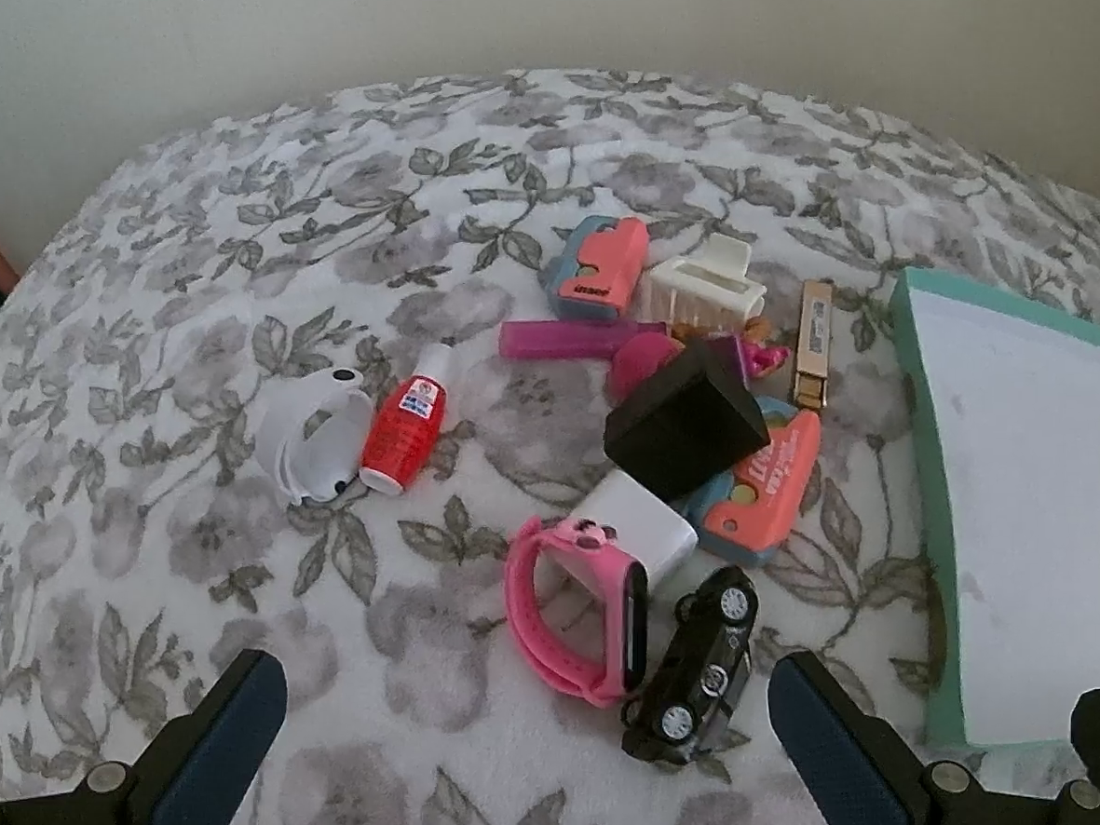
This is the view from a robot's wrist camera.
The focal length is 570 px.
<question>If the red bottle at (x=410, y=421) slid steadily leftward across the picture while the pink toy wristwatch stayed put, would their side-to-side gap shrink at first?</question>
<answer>No</answer>
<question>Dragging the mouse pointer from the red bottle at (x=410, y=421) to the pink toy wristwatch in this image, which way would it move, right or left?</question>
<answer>Right</answer>
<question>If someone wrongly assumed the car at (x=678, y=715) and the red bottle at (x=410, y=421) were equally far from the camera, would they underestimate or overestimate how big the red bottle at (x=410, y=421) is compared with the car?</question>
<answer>Underestimate</answer>
